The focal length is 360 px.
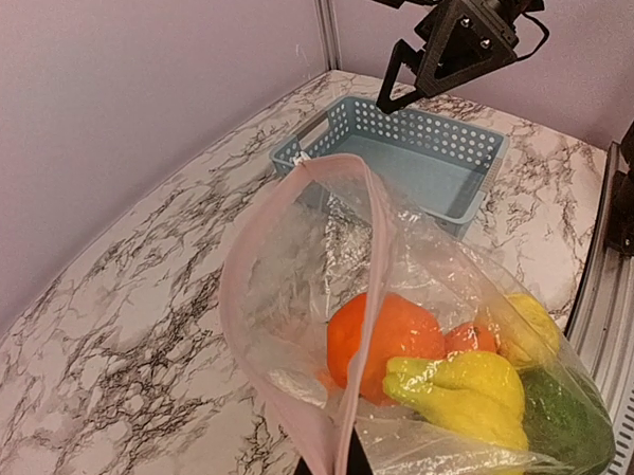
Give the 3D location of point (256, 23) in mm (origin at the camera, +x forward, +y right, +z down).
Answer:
(689, -136, -472)

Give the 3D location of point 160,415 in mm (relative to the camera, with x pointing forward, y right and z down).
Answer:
(354, -185, 205)

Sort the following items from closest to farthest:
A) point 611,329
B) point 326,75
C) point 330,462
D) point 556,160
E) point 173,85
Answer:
point 330,462
point 611,329
point 556,160
point 173,85
point 326,75

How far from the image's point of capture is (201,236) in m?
0.537

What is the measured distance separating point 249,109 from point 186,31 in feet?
0.802

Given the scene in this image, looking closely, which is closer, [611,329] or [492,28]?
[492,28]

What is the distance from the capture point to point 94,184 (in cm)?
57.1

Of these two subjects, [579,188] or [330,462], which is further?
[579,188]

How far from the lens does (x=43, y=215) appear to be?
51.0cm

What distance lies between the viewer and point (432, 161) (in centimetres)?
56.2

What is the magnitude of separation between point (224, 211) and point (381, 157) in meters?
0.275

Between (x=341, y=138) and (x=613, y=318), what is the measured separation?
0.515m

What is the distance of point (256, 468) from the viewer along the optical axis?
304 millimetres

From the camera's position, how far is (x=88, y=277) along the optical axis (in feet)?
1.722

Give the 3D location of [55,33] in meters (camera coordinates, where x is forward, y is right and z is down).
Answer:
(0.402, -0.418, -0.327)

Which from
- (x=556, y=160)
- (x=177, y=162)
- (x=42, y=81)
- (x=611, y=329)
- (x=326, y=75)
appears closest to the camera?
(x=611, y=329)

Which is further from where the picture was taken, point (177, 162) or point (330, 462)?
point (177, 162)

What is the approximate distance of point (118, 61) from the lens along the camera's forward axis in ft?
1.675

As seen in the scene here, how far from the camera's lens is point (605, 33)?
16.73 inches

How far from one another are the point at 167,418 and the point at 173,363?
0.071 meters

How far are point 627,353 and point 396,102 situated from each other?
393 mm

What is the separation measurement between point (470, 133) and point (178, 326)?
499 mm

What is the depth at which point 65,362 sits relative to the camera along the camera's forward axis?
1.378 ft
